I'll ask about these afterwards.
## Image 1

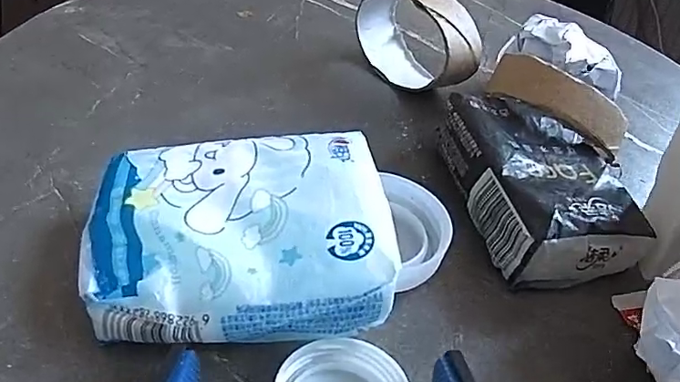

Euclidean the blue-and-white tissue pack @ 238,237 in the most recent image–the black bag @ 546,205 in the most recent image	8.9 cm
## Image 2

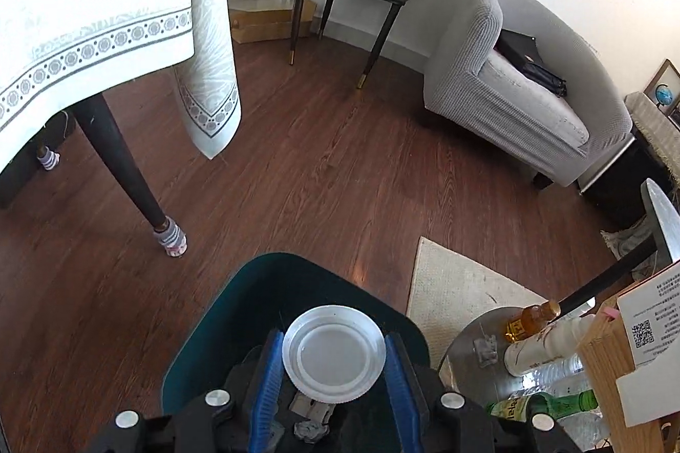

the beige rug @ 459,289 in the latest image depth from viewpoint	71.9 cm
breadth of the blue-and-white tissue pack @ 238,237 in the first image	7.6 cm
